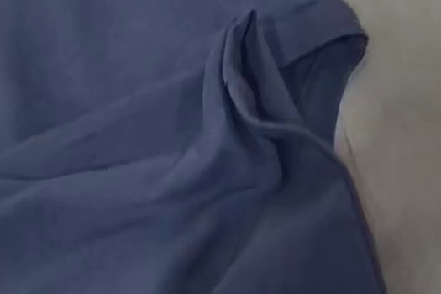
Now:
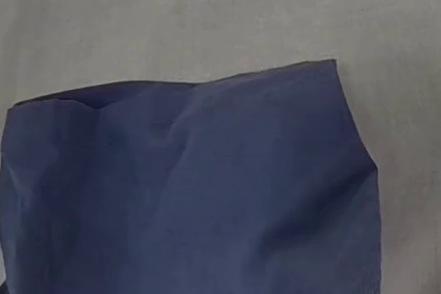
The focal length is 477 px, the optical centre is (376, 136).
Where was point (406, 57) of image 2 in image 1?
out of view
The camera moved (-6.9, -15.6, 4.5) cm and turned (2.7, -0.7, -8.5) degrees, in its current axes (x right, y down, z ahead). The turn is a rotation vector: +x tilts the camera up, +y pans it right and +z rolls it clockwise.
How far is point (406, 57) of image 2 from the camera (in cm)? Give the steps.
In image 1: out of view, so can't triangulate
Depth ≈ 23.3 cm
